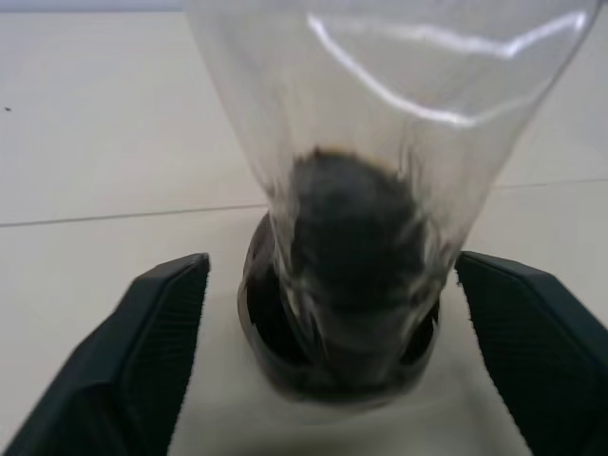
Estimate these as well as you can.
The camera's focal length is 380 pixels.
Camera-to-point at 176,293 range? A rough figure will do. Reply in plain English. Close to 0.08 meters.
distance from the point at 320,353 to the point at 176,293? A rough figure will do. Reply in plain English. ~0.03 meters
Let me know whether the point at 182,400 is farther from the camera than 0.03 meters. Yes
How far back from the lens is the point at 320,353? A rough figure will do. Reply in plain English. Around 0.07 meters.
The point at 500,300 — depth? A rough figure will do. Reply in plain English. The depth is 0.08 meters.
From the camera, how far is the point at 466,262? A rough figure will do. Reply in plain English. 0.09 meters, roughly.
